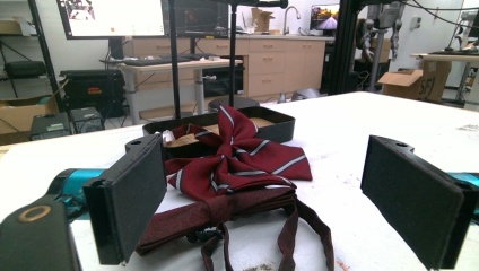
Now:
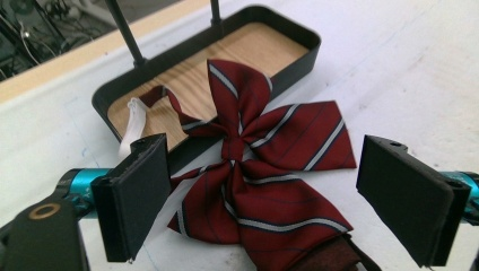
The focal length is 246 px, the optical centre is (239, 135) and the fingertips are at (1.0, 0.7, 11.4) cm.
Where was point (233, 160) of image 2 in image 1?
[223, 155]
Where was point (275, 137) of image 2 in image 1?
[255, 154]
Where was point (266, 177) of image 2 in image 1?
[244, 171]
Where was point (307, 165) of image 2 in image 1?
[275, 171]
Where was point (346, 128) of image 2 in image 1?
[307, 159]
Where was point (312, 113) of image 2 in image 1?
[282, 147]
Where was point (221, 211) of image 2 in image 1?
[208, 186]
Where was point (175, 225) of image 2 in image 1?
[174, 183]
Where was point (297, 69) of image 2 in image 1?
[278, 131]
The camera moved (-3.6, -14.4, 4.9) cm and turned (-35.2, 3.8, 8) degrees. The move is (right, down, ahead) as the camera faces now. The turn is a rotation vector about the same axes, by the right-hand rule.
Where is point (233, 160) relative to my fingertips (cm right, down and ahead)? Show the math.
In image 1: (223, 155)
Lens distortion: small
With the camera's turn undone = (223, 155) rotated by (35.2, -3.8, -8) degrees = (194, -6)
Parallax in y = -6 - 160 = -166 px
Pixels from centre = -6 - 135 = -141 px
Depth = (focal length * move down - pixels from centre * move ahead) / parallax = (246 * (-14.4) - (-141) * 4.9) / (-166) = (-3542.4 - (-690.9)) / (-166) = -2851.5 / (-166) = 17.2 cm
Right of the camera = (x - centre x) * depth / focal length = (233 - 239) * 17.2 / 246 = -0.4 cm
Down from the camera = (y - centre y) * depth / focal length = (160 - 135) * 17.2 / 246 = 1.7 cm
From the fingertips = (right, down, depth) - fingertips = (-0.4, 1.7, 17.2) - (1.0, 0.7, 11.4) = (-1.4, 1.0, 5.8) cm
Would closing now pinch that exact spot? no
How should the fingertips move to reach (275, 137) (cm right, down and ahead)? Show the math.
In image 1: (255, 154)
Lens distortion: small
With the camera's turn undone = (255, 154) rotated by (35.2, -3.8, -8) degrees = (230, -13)
Parallax in y = -13 - 137 = -150 px
Pixels from centre = -13 - 135 = -148 px
Depth = (focal length * move down - pixels from centre * move ahead) / parallax = (246 * (-14.4) - (-148) * 4.9) / (-150) = (-3542.4 - (-725.2)) / (-150) = -2817.2 / (-150) = 18.8 cm
Right of the camera = (x - centre x) * depth / focal length = (275 - 239) * 18.8 / 246 = 2.8 cm
Down from the camera = (y - centre y) * depth / focal length = (137 - 135) * 18.8 / 246 = 0.2 cm
From the fingertips = (right, down, depth) - fingertips = (2.8, 0.2, 18.8) - (1.0, 0.7, 11.4) = (1.8, -0.5, 7.4) cm
Would closing now pinch that exact spot? no
